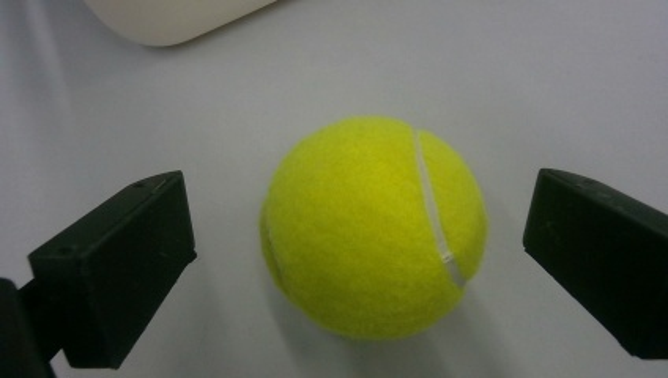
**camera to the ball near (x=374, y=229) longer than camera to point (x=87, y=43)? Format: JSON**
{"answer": false}

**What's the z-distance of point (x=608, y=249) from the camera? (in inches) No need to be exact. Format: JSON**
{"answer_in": 3}

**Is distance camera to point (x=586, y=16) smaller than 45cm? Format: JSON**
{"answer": true}

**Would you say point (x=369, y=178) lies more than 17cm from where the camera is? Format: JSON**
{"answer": false}

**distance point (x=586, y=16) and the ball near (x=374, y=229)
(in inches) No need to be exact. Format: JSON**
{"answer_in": 8}

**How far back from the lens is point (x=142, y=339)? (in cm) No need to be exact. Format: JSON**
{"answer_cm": 13}

